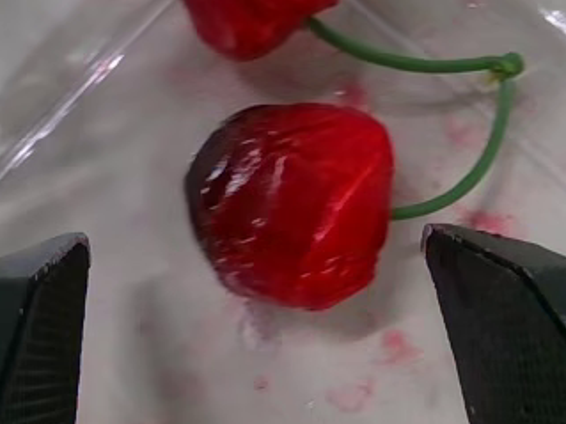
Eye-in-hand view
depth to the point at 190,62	119 millimetres.
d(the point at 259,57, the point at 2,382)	73 millimetres.
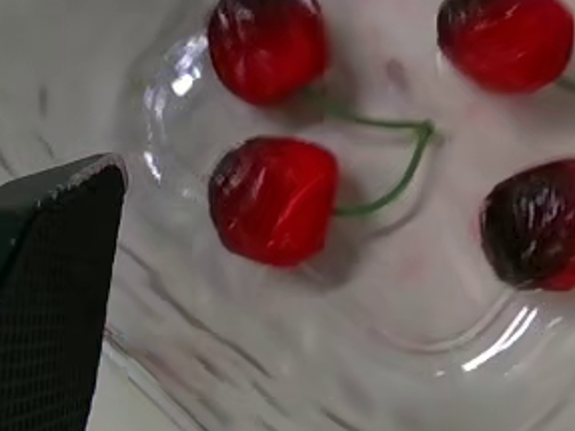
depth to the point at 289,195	184 millimetres.
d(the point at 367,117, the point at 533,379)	74 millimetres.
